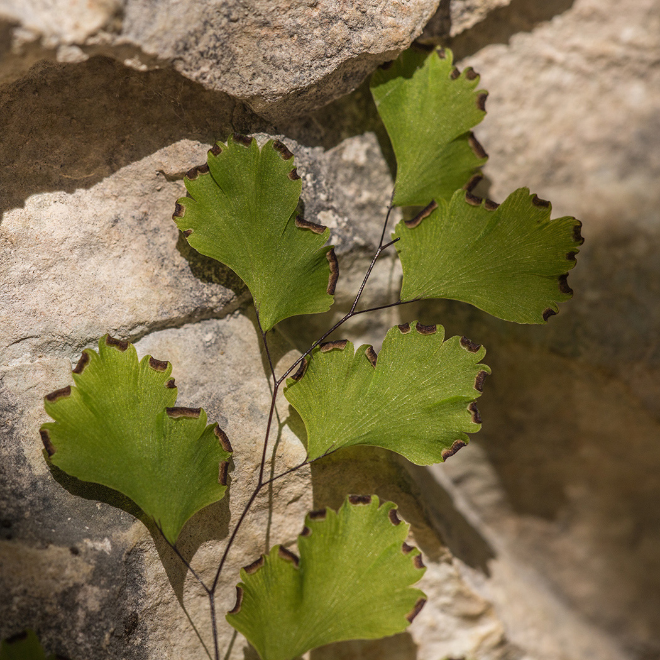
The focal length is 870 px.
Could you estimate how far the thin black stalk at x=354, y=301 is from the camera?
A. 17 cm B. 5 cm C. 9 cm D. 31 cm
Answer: C
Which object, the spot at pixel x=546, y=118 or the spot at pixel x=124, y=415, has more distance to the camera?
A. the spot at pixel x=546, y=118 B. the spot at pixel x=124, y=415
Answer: A
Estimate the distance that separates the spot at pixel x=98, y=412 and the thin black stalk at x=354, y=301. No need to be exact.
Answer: 3 cm.
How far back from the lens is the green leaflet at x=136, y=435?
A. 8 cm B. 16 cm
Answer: A
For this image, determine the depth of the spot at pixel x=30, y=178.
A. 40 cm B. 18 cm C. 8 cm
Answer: C
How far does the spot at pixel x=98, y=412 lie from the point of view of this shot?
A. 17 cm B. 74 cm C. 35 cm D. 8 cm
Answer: D
